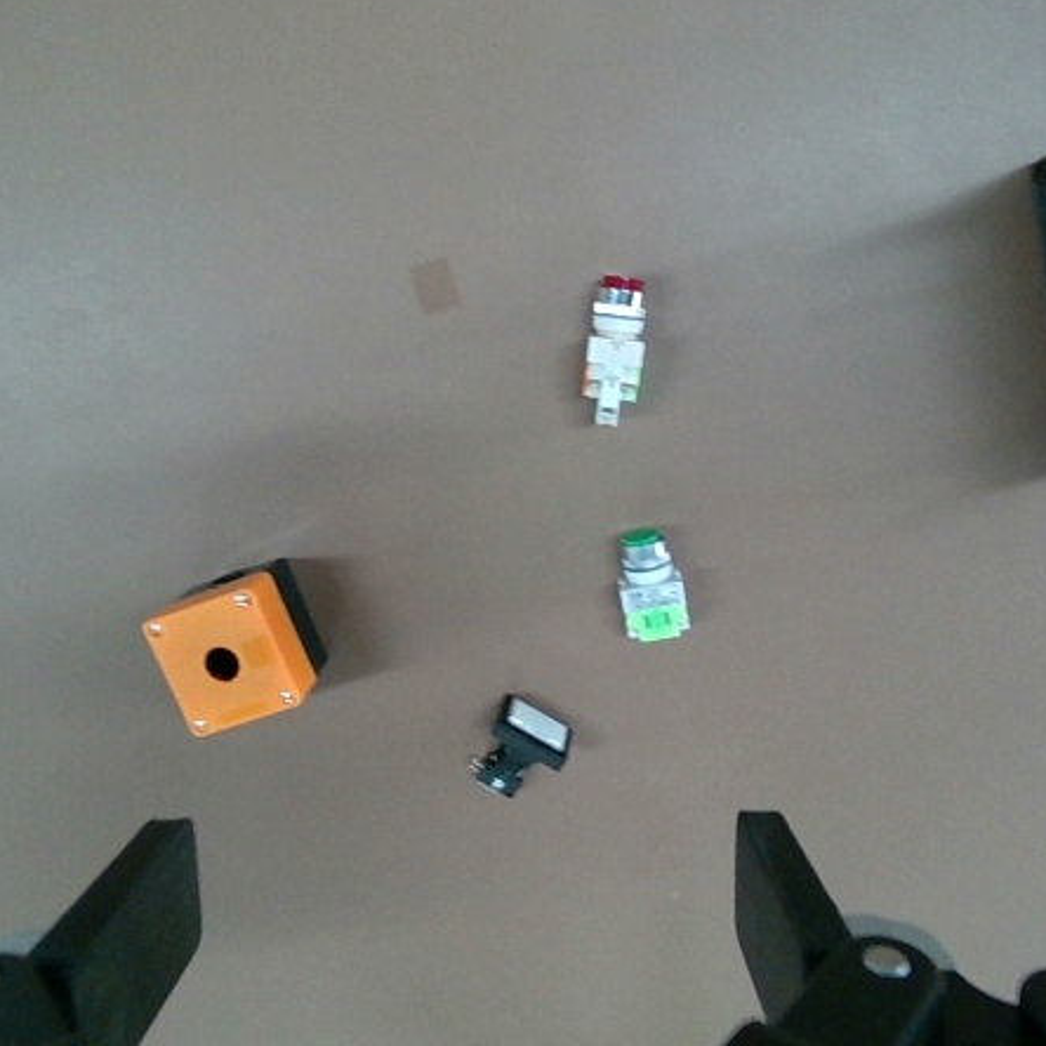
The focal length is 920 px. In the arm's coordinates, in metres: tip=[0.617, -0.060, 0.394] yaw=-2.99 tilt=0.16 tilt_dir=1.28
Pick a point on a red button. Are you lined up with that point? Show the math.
Red button: pixel (616, 347)
Where the gripper would land: (557, 441)
Error right in the image ≈ 0.034 m
Error up in the image ≈ 0.059 m
Image right, in the arm's axes = (cos(yaw), sin(yaw)) = (cos(-2.99), sin(-2.99)) = (-0.989, -0.151)
Image up, in the arm's axes = (-sin(yaw), cos(yaw)) = (0.151, -0.989)
Move = error right * image right + error up * image up = 0.034 * (-0.989, -0.151) + 0.059 * (0.151, -0.989) = (-0.025, -0.063) m
Target = tip + move = (0.617, -0.060) + (-0.025, -0.063) = (0.592, -0.123) m
Length of the move = sqrt((-0.025)^2 + (-0.063)^2) = 0.068 m
Lined up (within 0.02 m)? 0.068 >= 0.02, so no
